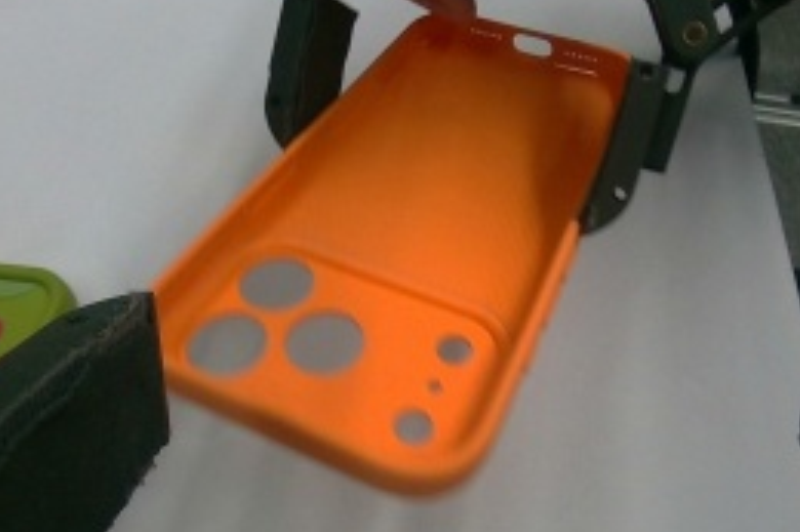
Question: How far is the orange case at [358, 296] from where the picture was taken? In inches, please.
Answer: 6.0 in, roughly.

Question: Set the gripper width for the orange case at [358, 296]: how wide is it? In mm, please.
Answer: 75 mm, roughly.

